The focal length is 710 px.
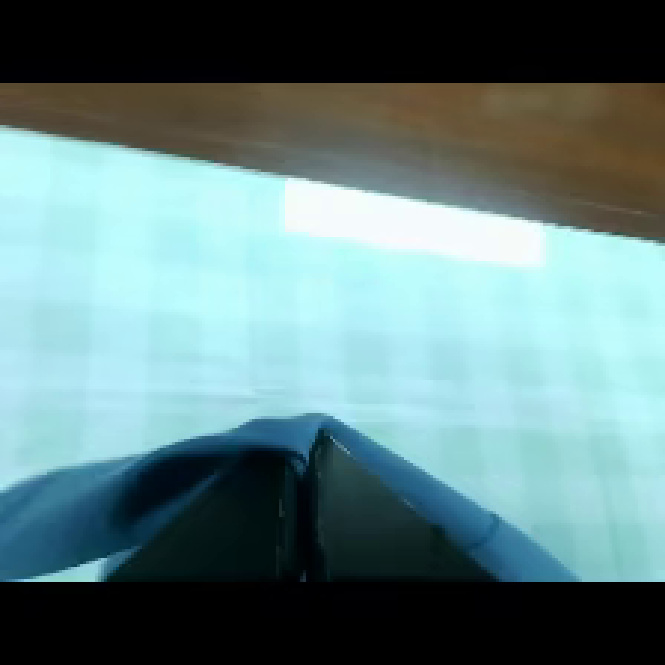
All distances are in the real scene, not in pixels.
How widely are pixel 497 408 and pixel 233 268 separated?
0.832 ft

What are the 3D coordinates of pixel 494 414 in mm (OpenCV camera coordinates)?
(157, 60, 607)

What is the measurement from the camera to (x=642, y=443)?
2.162ft

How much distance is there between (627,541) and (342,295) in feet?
1.061

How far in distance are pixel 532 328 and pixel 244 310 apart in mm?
279

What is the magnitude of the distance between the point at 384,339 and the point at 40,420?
0.275 meters

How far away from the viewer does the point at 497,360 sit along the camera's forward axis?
0.630 metres

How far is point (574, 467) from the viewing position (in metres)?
0.618

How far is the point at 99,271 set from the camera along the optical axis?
52.1 cm

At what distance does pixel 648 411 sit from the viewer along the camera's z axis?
2.223 feet

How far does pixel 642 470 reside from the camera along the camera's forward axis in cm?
64.7

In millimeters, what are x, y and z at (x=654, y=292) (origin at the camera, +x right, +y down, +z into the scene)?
(359, -54, 743)

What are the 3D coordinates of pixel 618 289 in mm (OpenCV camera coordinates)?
(314, -56, 725)

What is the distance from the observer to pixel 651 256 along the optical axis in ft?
2.505

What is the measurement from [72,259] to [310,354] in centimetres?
19.1

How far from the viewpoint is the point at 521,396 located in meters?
0.626

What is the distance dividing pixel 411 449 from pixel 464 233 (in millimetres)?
228

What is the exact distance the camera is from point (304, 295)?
580mm
